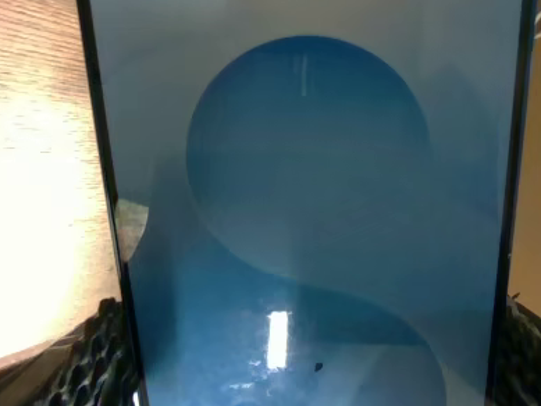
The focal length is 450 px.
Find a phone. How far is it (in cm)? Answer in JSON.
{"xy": [308, 43], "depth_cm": 8.4}
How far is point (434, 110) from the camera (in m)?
0.087
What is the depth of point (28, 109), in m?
0.200
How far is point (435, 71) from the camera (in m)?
0.085
